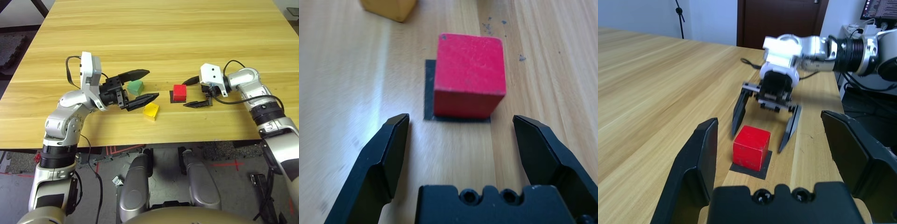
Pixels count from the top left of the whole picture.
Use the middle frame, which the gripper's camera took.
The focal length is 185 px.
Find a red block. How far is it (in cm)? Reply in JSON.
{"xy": [470, 75], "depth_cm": 10.7}
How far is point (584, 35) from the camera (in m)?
0.181
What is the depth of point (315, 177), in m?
0.116
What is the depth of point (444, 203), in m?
0.056
